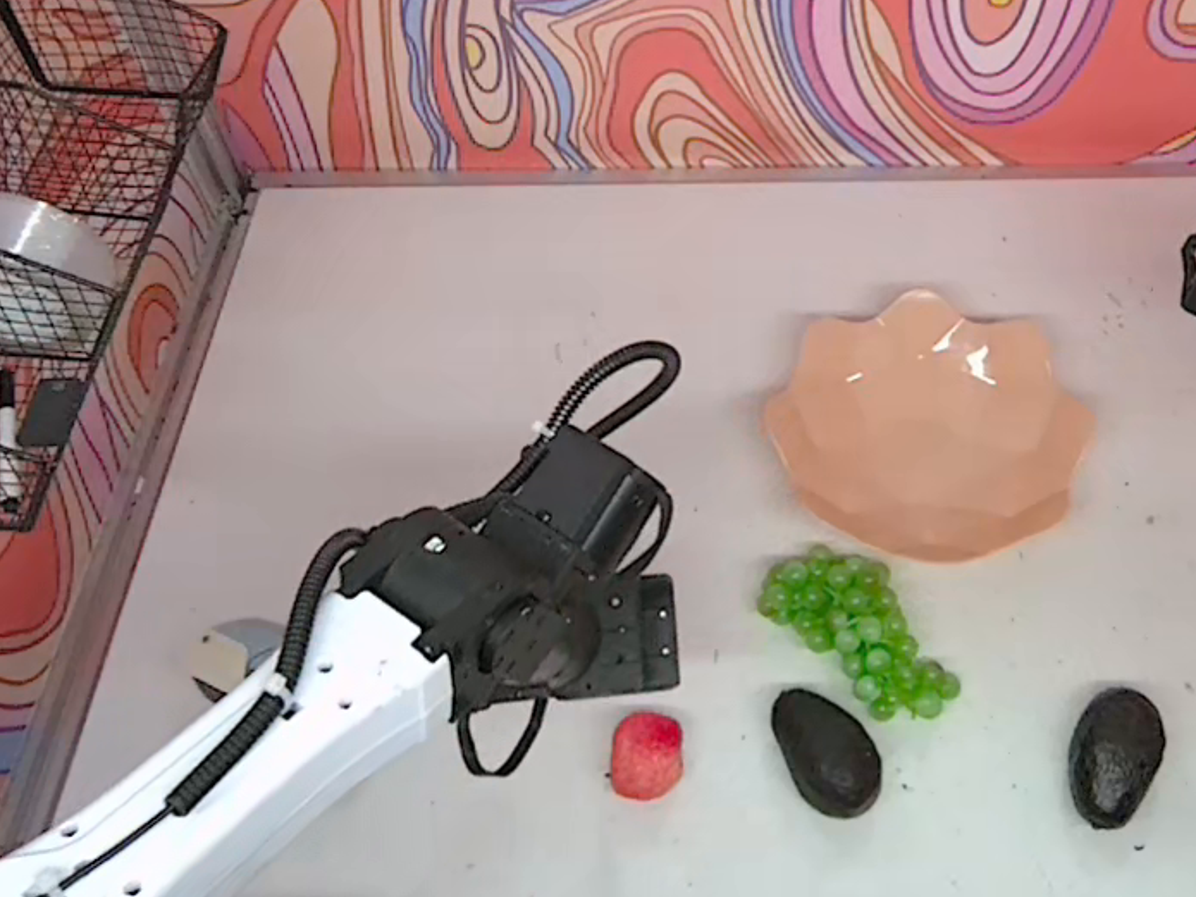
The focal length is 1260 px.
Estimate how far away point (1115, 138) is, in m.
1.26
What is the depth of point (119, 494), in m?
1.06
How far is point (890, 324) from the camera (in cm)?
106.4
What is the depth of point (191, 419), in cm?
105.3
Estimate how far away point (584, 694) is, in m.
0.72
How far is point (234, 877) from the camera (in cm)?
46.8
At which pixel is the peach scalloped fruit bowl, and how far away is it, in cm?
(935, 434), 103.3 cm
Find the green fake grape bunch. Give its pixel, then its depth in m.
(849, 606), 0.900 m
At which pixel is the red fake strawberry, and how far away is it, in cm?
(642, 763), 82.5 cm
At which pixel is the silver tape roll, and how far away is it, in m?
(30, 266), 0.710 m
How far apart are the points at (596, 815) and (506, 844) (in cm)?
6.3
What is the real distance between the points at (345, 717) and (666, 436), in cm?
26.3
